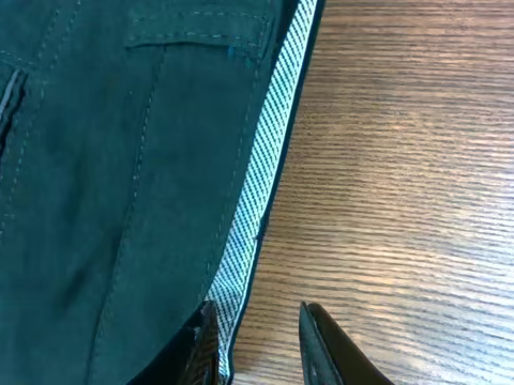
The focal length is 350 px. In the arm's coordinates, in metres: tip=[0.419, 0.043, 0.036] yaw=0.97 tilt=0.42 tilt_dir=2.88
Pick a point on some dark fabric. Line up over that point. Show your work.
Dark fabric: at (111, 166)
Where the gripper would land: (284, 273)
Error right in the image ≈ -0.049 m
Error up in the image ≈ 0.042 m
Image right, in the arm's axes = (cos(yaw), sin(yaw)) = (cos(0.97), sin(0.97)) = (0.565, 0.825)
Image up, in the arm's axes = (-sin(yaw), cos(yaw)) = (-0.825, 0.565)
Move = error right × image right + error up × image up = -0.049 × (0.565, 0.825) + 0.042 × (-0.825, 0.565) = (-0.062, -0.017) m
Goal = tip + move = (0.419, 0.043) + (-0.062, -0.017) = (0.357, 0.026) m
Length of the move = √((-0.062)² + (-0.017)²) = 0.064 m
Lined up before moving (within 0.02 m)? 0.064 ≥ 0.02, so no
